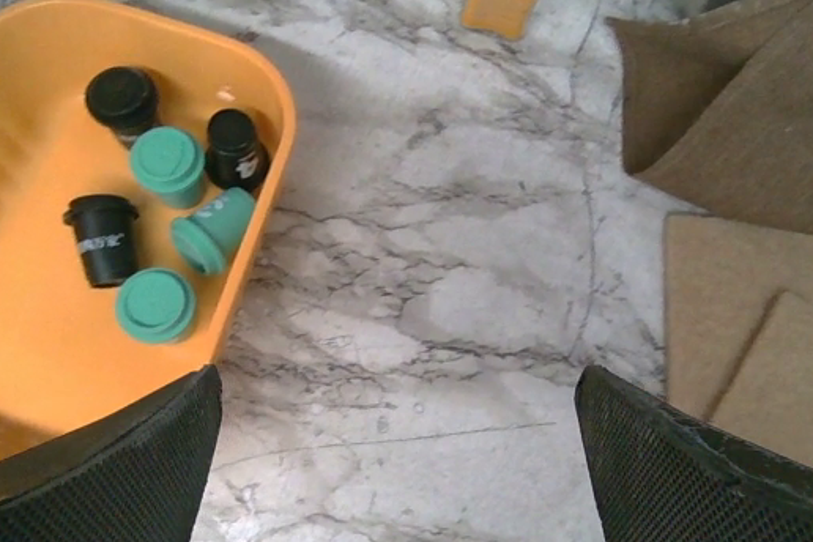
How wide is the black cap at 123,92, so I know how far to open the claw (millimetres)?
Just about 35 mm.
Find the real distance, not the image one, between the black cap at 123,92 and the brown cloth at 768,115. Measure in millimetres.
Roughly 341 mm in a straight line.
